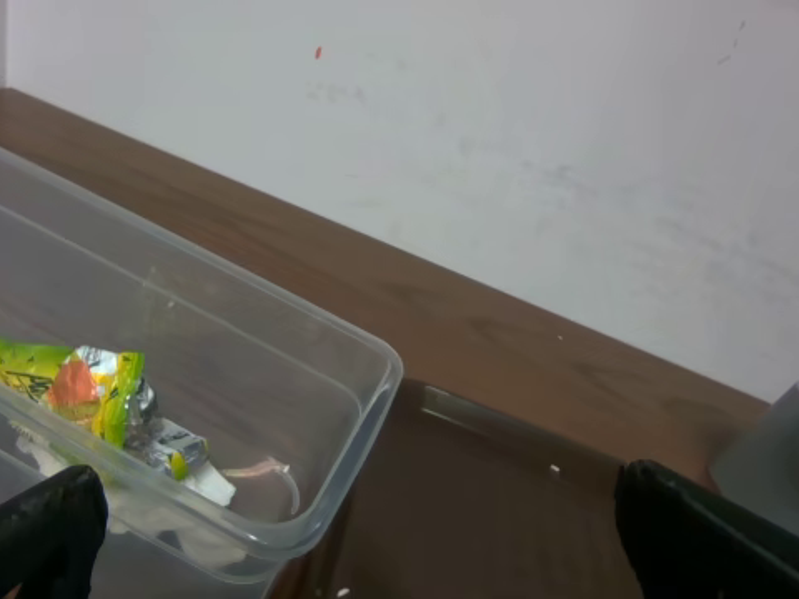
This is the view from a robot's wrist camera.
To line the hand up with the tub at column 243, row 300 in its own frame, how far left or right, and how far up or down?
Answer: Left by 62 mm; down by 53 mm.
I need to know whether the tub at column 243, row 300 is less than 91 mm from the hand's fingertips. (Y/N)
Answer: N.
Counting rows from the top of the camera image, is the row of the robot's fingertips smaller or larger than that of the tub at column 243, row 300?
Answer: Larger.
